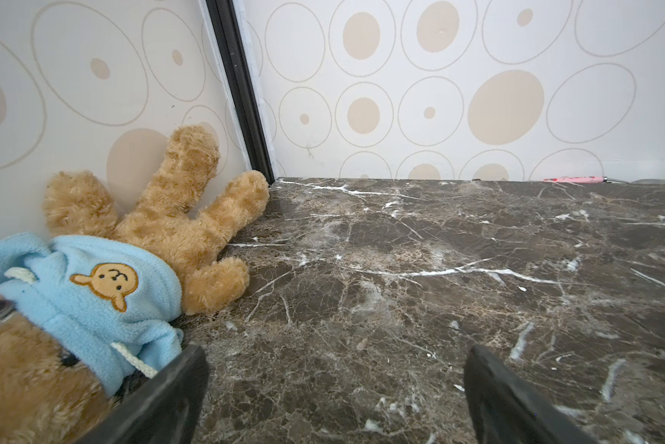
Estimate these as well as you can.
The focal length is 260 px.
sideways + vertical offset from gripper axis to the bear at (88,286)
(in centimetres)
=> left: 17.1, down: 3.6
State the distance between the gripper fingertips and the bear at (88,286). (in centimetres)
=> 19.1
